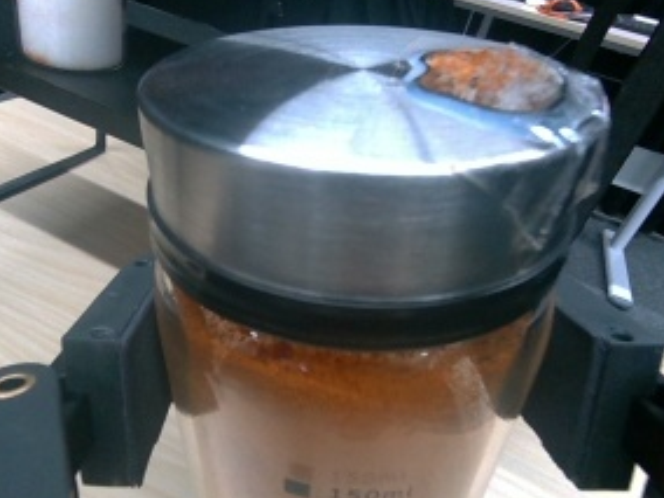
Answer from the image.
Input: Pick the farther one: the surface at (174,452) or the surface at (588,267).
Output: surface at (588,267)
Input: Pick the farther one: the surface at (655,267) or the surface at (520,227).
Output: surface at (655,267)
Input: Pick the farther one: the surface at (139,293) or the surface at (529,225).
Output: surface at (139,293)
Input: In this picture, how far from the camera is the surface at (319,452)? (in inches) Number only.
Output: 2.7
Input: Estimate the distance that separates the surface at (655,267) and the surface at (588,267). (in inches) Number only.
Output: 10.7
